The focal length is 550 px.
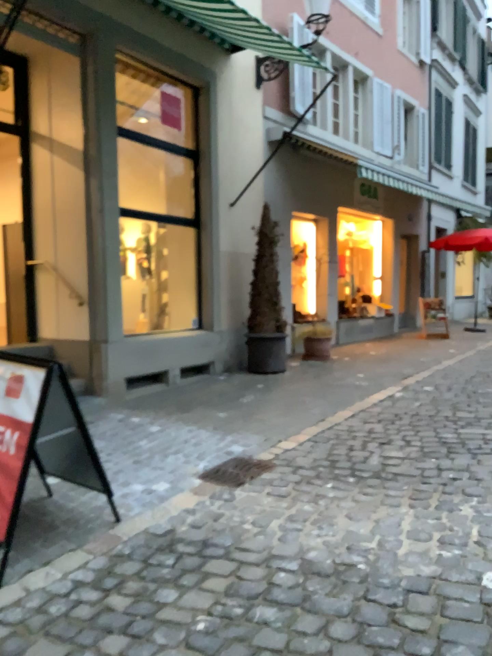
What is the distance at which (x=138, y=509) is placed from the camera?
3.25 meters

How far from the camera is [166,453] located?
13.7 feet

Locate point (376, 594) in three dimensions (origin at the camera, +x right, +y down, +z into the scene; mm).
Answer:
(532, 1105, 2229)

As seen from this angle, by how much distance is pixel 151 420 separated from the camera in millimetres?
4988

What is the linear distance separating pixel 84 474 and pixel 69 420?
60 cm

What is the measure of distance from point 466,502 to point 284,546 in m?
1.12

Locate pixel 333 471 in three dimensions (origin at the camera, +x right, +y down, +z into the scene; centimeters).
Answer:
(60, 103, 377)

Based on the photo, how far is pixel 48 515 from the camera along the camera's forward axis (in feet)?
10.5

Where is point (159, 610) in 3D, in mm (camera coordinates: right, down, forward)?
(-354, 1188, 2268)

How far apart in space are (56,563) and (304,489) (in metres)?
1.52

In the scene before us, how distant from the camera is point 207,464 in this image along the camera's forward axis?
3967 mm

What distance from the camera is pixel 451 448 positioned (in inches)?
159

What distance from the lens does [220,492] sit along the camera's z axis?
137 inches

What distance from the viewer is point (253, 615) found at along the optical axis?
7.09 ft

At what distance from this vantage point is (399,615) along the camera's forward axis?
2080mm

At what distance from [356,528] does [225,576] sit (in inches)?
30.9
